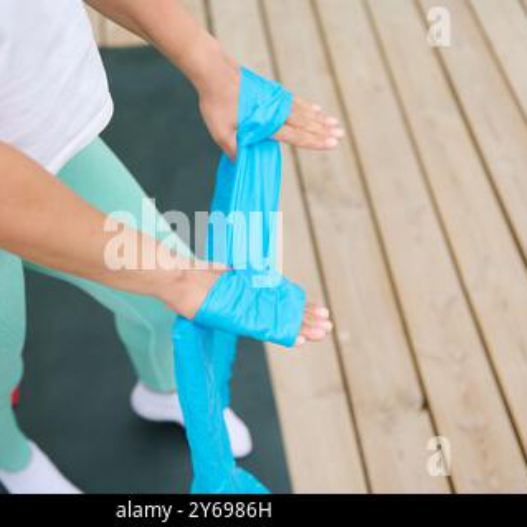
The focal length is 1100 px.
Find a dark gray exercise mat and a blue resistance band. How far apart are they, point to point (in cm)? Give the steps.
Dark gray exercise mat: pixel (90, 339), depth ≈ 224.8 cm
Blue resistance band: pixel (238, 286), depth ≈ 147.7 cm
Difference in the image plane ≈ 29.9 cm
Depth difference = 224.8 - 147.7 = 77.1 cm
Total distance = √(difference in the image plane² + depth difference²) = √(29.9² + 77.1²) = 82.7 cm
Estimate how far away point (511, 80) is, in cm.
272.1
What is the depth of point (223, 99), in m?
1.650
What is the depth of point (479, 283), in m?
2.316
